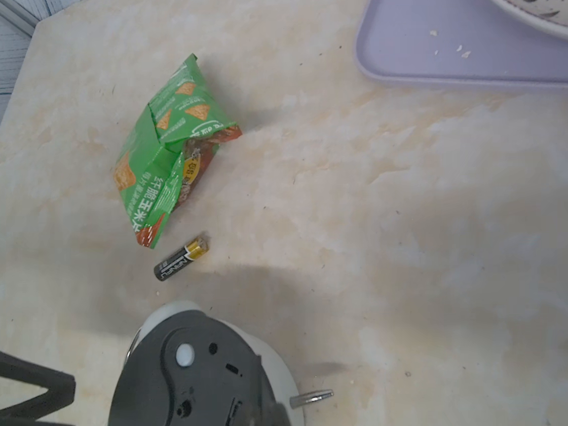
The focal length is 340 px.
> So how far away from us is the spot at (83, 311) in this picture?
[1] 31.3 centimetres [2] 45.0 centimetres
1
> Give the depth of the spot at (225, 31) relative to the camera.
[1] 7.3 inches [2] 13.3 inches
2
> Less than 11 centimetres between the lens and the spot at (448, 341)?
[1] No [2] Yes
1
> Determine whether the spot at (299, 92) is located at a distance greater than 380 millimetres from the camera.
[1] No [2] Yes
1
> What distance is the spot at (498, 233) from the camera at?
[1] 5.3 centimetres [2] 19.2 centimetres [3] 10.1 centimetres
2
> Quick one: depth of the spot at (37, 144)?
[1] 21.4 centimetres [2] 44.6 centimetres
2
